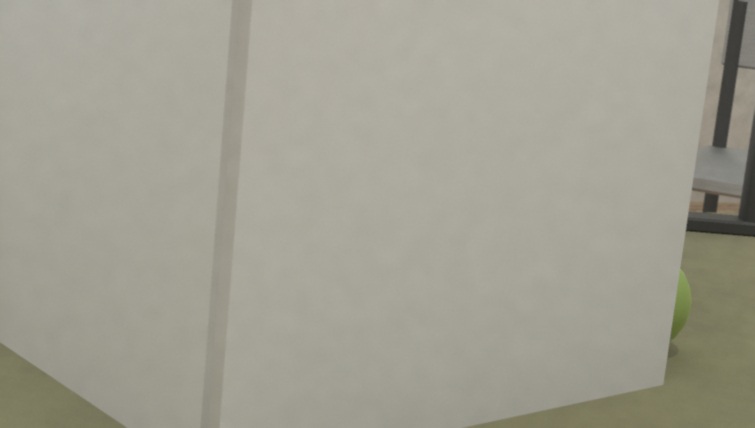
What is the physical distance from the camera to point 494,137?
0.61 m

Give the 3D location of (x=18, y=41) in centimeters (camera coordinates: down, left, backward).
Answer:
(-8.3, 17.2, -66.4)

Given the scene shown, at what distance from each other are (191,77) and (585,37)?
19.4cm

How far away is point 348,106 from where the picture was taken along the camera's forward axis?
0.56 metres

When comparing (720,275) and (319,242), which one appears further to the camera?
(720,275)

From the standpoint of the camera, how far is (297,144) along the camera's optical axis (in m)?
0.55

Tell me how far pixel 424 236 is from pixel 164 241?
0.369 ft

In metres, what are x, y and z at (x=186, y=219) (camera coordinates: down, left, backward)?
(0.002, 0.077, -0.556)

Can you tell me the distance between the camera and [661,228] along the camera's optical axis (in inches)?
27.80

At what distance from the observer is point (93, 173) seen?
614mm

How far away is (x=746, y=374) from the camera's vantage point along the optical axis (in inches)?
30.33

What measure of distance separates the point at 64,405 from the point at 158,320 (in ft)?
0.26

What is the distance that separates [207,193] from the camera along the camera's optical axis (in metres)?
0.54

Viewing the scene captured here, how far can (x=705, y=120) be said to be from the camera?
15.432 feet

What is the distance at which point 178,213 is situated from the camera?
561 mm

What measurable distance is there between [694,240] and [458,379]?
1.742 feet

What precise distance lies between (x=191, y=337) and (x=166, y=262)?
34mm

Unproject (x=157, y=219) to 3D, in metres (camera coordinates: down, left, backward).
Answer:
(0.002, 0.091, -0.574)

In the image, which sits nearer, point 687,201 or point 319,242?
point 319,242

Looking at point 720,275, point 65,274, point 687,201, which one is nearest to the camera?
point 65,274

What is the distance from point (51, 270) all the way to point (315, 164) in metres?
0.17

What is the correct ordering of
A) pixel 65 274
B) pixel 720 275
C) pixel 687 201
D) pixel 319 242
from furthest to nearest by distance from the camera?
pixel 720 275 → pixel 687 201 → pixel 65 274 → pixel 319 242
